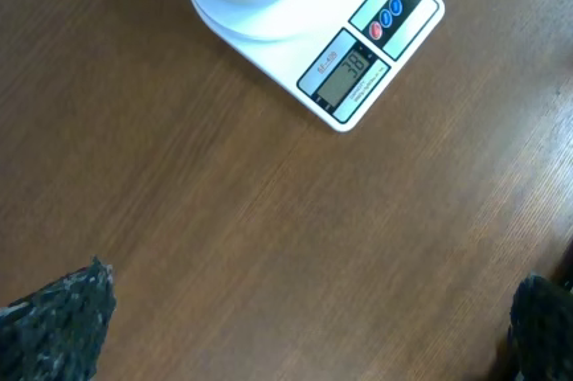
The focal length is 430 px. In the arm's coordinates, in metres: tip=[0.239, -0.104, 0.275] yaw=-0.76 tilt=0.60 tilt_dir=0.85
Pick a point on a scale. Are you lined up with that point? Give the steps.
Scale: pixel (332, 37)
Going straight down, the gripper lands at: (326, 226)
Error right in the image ≈ 0.004 m
Error up in the image ≈ 0.164 m
Image right, in the arm's axes = (cos(yaw), sin(yaw)) = (cos(-0.76), sin(-0.76)) = (0.725, -0.689)
Image up, in the arm's axes = (-sin(yaw), cos(yaw)) = (0.689, 0.725)
Move = error right × image right + error up × image up = 0.004 × (0.725, -0.689) + 0.164 × (0.689, 0.725) = (0.116, 0.116) m
Target = tip + move = (0.239, -0.104) + (0.116, 0.116) = (0.355, 0.012) m
Distance to move = √(0.116² + 0.116²) = 0.164 m
Lined up (within 0.02 m)? 0.164 ≥ 0.02, so no
